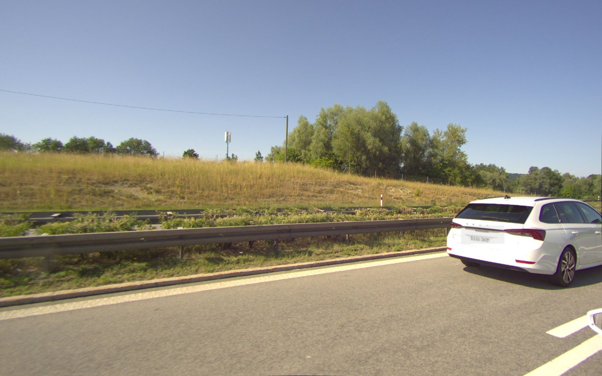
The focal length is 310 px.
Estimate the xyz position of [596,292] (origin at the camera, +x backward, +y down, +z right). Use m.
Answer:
(-4.82, 1.53, 4.58)

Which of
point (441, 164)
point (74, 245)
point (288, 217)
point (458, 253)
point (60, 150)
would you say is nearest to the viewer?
point (458, 253)

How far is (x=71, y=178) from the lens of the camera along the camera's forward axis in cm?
2129

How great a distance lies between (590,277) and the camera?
5661 mm

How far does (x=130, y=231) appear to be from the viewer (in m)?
5.09

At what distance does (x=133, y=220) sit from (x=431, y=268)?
4.88m

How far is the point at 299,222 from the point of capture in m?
6.74

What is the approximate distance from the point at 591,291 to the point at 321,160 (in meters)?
45.5

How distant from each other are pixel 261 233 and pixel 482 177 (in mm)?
77288

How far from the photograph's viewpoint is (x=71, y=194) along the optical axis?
1999 cm

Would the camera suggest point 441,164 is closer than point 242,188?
No

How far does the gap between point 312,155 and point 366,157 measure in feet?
29.0

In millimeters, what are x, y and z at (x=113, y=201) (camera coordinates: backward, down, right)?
(-20731, 693, -12785)

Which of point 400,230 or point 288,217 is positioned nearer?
point 400,230

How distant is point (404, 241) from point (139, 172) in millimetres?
24928

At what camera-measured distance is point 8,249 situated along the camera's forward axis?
4360 mm

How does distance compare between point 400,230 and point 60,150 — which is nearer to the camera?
point 400,230

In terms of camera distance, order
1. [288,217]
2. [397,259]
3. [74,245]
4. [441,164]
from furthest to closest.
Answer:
[441,164]
[288,217]
[74,245]
[397,259]

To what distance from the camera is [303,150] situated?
57294 millimetres

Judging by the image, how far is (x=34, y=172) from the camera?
2071cm

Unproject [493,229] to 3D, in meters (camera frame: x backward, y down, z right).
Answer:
(-4.23, 0.52, 2.61)

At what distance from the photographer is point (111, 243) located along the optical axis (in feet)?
16.3

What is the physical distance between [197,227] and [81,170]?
22.0 m
